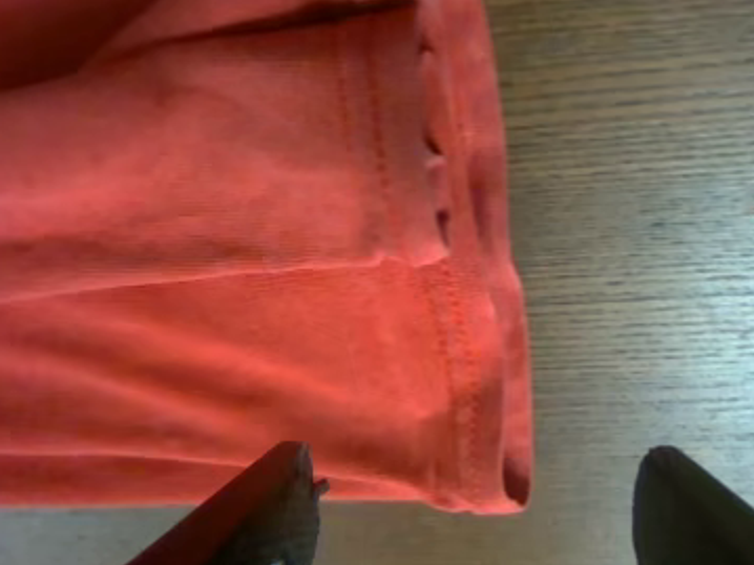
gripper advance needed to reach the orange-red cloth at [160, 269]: 2.4 in
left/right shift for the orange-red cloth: Left 2.8 in
